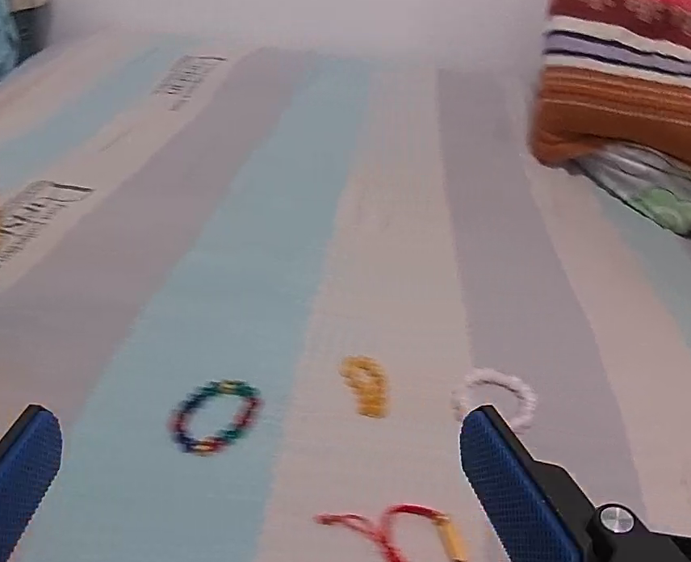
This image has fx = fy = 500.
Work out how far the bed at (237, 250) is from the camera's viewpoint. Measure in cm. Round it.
roughly 52cm
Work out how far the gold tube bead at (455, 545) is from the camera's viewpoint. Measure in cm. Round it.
roughly 28cm
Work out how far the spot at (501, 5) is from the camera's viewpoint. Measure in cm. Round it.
roughly 102cm
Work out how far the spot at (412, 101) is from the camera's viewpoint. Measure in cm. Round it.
roughly 95cm
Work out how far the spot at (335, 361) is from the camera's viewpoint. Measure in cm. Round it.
roughly 41cm
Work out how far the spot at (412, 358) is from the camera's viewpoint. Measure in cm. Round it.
roughly 42cm
